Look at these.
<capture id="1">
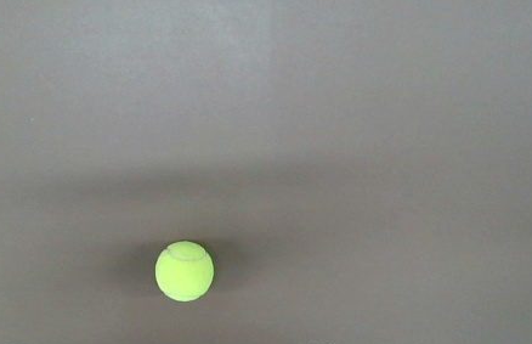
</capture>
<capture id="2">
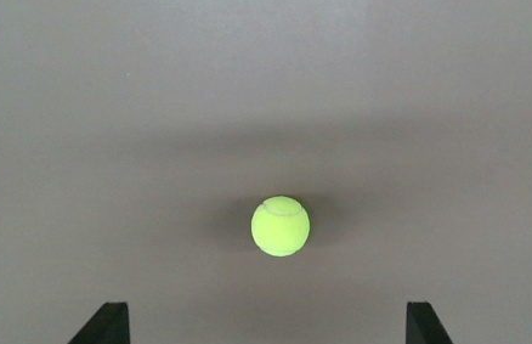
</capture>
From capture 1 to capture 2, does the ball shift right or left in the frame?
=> Right.
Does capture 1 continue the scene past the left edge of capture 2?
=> No.
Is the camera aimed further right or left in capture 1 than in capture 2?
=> Right.
